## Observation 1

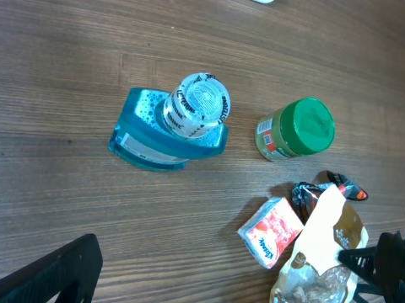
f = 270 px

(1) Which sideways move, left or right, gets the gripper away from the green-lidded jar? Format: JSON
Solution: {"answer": "left"}
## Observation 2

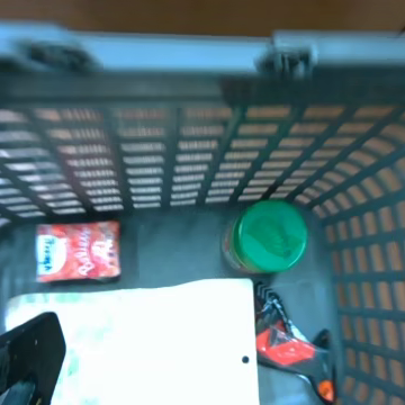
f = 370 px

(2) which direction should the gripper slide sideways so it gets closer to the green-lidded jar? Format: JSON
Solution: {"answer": "right"}
